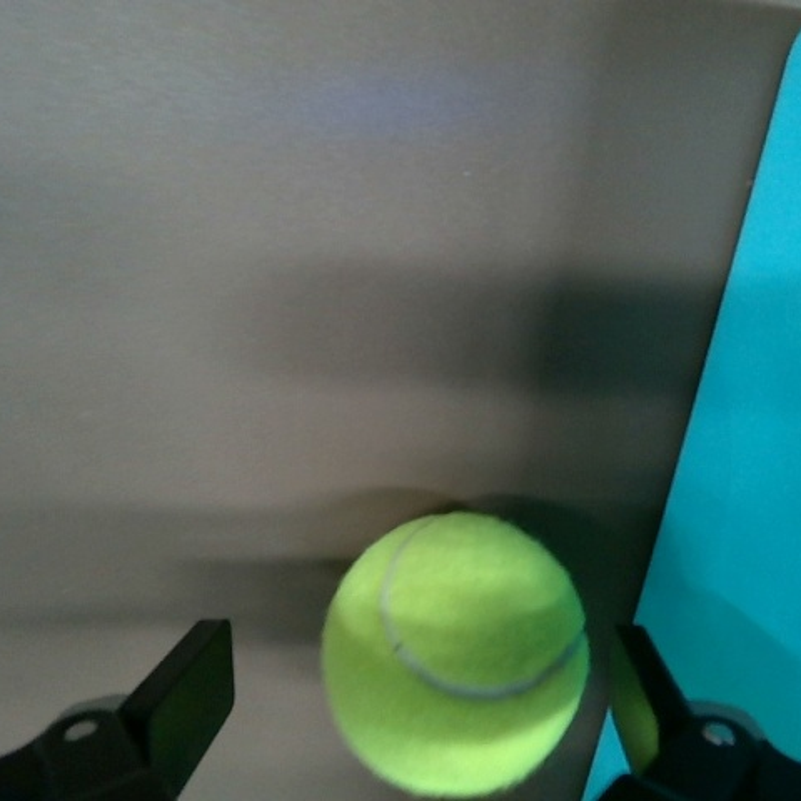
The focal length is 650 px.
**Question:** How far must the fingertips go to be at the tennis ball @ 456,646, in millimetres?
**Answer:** about 24 millimetres

